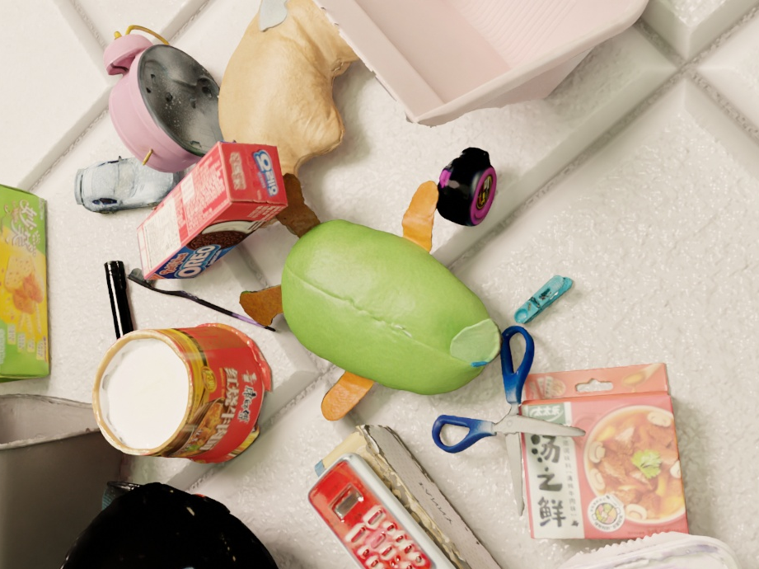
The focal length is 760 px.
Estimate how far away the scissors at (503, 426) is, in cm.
58.4
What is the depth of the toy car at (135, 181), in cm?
79.6
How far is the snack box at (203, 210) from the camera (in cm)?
68.2
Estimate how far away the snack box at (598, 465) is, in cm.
57.8
